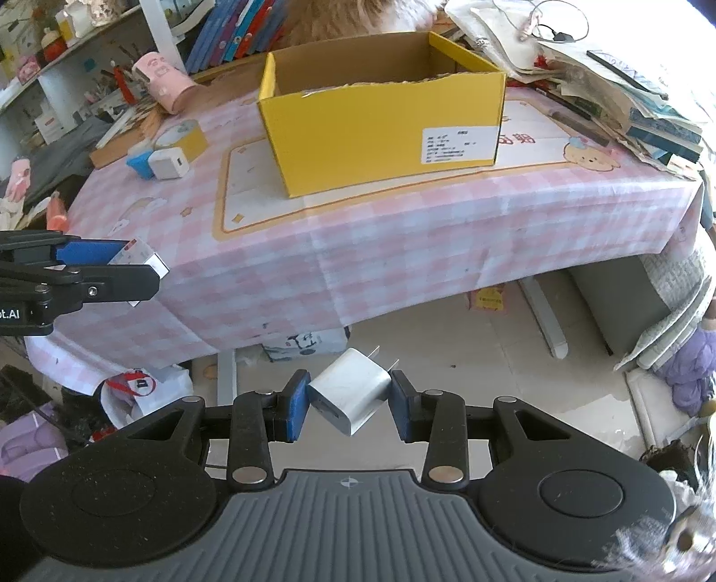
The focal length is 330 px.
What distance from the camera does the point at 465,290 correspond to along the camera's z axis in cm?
45.0

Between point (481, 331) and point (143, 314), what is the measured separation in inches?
37.81

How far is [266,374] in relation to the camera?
1031mm

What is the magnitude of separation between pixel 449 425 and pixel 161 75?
0.779m

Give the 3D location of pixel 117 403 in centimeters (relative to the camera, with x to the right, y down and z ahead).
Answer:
(-73.5, 33.8, 85.6)

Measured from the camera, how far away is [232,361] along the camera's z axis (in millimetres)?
1057

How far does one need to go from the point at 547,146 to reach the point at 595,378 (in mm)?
885

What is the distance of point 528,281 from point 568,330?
0.227 m

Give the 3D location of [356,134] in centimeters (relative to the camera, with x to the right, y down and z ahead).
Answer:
(1.0, -15.3, 28.8)

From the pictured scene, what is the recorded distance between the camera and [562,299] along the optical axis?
1019mm

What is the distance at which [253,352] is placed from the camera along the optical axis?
1079 millimetres

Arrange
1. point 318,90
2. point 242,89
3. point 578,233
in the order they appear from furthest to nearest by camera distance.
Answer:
1. point 242,89
2. point 578,233
3. point 318,90

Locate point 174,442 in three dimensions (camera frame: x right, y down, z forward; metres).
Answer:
(-0.038, 0.032, 0.062)

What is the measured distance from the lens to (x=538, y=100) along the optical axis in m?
0.441

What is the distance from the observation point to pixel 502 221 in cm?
33.8

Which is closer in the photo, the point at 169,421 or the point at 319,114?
the point at 169,421

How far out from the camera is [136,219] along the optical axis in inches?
14.91

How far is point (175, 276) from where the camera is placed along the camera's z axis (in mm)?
324

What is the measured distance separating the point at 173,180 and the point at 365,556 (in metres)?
0.500

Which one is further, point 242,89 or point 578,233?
point 242,89

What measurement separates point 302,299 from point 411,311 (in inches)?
29.51

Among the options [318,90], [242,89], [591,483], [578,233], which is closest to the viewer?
[591,483]

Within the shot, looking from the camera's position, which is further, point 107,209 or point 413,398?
point 107,209
